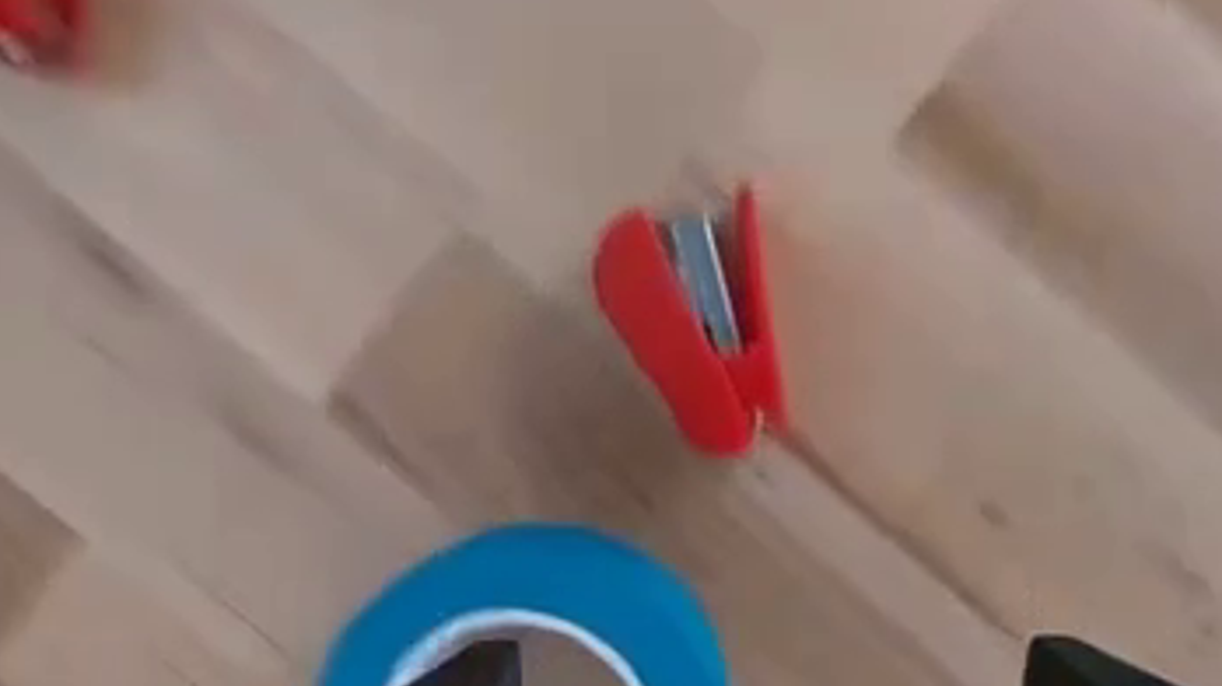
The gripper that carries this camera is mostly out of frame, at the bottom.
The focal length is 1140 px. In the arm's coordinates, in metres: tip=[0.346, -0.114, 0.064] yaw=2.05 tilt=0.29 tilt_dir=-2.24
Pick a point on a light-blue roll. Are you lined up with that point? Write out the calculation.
Light-blue roll: pixel (646, 645)
Spot straight below the gripper: (804, 559)
Offset right in the picture ~ -0.022 m
Offset up in the picture ~ -0.009 m
Picture right, in the arm's axes = (cos(yaw), sin(yaw)) = (cos(2.05), sin(2.05)) = (-0.461, 0.887)
Picture up, in the arm's axes = (-sin(yaw), cos(yaw)) = (-0.887, -0.461)
Move = offset right * picture right + offset up * picture up = -0.022 * (-0.461, 0.887) + (-0.009) * (-0.887, -0.461) = (0.018, -0.015) m
Target = tip + move = (0.346, -0.114) + (0.018, -0.015) = (0.364, -0.129) m
Length of the move = sqrt(0.018**2 + (-0.015)**2) = 0.023 m
Lined up (within 0.02 m)? 0.023 >= 0.02, so no
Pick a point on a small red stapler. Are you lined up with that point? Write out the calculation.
Small red stapler: pixel (695, 320)
Spot straight below the gripper: (804, 559)
Offset right in the picture ~ -0.016 m
Offset up in the picture ~ 0.036 m
Picture right, in the arm's axes = (cos(yaw), sin(yaw)) = (cos(2.05), sin(2.05)) = (-0.461, 0.887)
Picture up, in the arm's axes = (-sin(yaw), cos(yaw)) = (-0.887, -0.461)
Move = offset right * picture right + offset up * picture up = -0.016 * (-0.461, 0.887) + 0.036 * (-0.887, -0.461) = (-0.025, -0.031) m
Target = tip + move = (0.346, -0.114) + (-0.025, -0.031) = (0.321, -0.145) m
Length of the move = sqrt((-0.025)**2 + (-0.031)**2) = 0.040 m
Lined up (within 0.02 m)? 0.040 >= 0.02, so no
